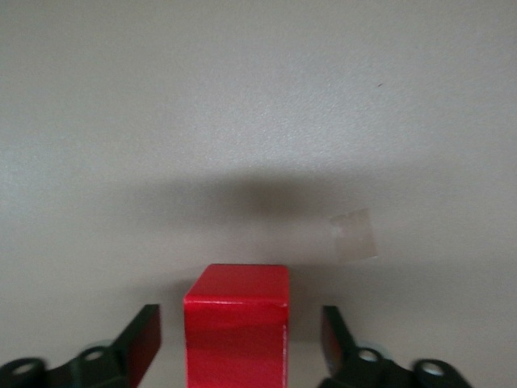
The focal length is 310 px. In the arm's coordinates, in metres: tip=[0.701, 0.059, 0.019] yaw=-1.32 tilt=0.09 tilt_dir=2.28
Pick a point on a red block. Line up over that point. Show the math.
Red block: pixel (237, 327)
Going straight down, the gripper lands at: (241, 315)
Gap right in the picture ≈ 0.001 m
Gap up in the picture ≈ 0.006 m, after correcting for the viewing angle (in raw pixels, the point is below the landing spot)
Picture right, in the arm's axes = (cos(yaw), sin(yaw)) = (cos(-1.32), sin(-1.32)) = (0.248, -0.969)
Picture up, in the arm's axes = (-sin(yaw), cos(yaw)) = (0.969, 0.248)
Move = gap right × picture right + gap up × picture up = 0.001 × (0.248, -0.969) + 0.006 × (0.969, 0.248) = (0.006, 0.001) m
New position = tip + move = (0.701, 0.059) + (0.006, 0.001) = (0.707, 0.060) m
Distance to move = √(0.006² + 0.001²) = 0.006 m
Lined up before moving (within 0.02 m)? 0.006 < 0.02, so yes
